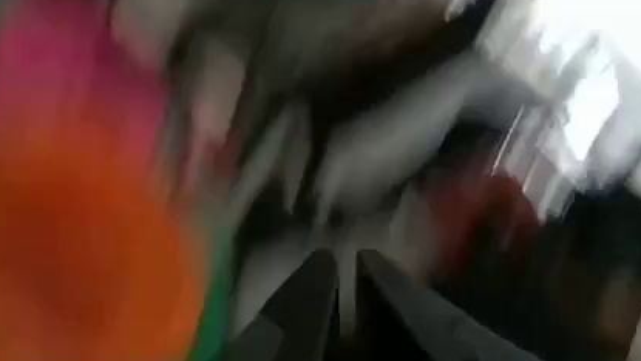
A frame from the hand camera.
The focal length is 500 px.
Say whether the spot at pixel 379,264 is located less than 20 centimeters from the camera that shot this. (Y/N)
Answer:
Y
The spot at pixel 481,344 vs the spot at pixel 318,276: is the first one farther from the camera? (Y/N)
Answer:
N
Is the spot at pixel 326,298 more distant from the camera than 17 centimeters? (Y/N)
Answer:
N
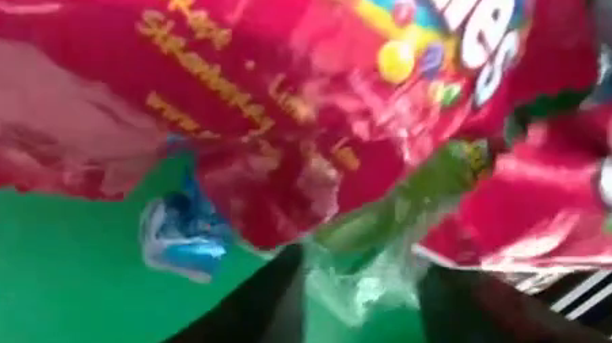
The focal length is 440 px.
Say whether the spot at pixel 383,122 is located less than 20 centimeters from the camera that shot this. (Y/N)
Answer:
Y
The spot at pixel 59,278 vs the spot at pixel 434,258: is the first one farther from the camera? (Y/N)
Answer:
Y
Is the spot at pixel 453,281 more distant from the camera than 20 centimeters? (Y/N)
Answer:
N
